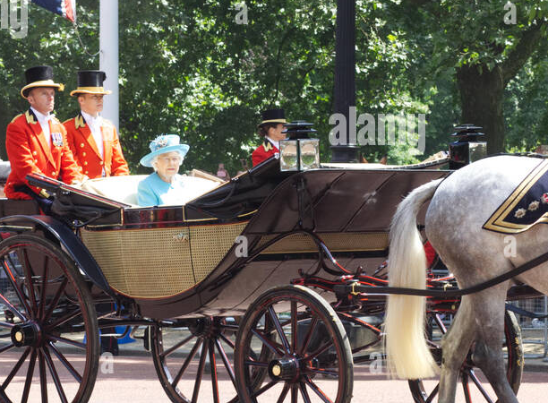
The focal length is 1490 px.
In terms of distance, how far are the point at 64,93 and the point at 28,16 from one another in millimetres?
2467

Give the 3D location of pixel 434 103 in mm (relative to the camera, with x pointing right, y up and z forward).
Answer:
(4863, 2970, 44847)

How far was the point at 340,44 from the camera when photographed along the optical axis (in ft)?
46.3

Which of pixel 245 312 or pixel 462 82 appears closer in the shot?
pixel 245 312

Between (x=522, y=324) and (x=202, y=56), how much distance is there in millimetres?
13095

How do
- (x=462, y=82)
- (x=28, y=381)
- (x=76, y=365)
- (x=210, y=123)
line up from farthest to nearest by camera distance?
(x=210, y=123) > (x=462, y=82) > (x=76, y=365) > (x=28, y=381)

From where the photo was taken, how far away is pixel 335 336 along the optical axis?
27.4 ft

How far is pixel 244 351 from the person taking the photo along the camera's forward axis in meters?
8.90

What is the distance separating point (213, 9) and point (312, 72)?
8.82ft

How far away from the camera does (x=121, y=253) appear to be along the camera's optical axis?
9.93 m

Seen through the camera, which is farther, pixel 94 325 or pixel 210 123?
pixel 210 123

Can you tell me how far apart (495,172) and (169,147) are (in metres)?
2.96

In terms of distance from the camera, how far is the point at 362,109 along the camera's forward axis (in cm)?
2925

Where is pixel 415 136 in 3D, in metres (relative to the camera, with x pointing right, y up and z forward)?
(3.58, 1.64, 37.47)

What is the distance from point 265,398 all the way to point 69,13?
6718mm

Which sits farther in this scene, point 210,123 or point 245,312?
point 210,123

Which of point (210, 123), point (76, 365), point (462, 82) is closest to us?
point (76, 365)

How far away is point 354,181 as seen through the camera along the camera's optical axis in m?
9.17

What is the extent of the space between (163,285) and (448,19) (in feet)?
47.2

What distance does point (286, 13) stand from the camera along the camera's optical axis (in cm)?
2685

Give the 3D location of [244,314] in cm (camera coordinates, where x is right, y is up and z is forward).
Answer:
(-17, -69, 907)

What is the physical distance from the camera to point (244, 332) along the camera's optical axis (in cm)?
889

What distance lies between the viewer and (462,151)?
9.44 meters
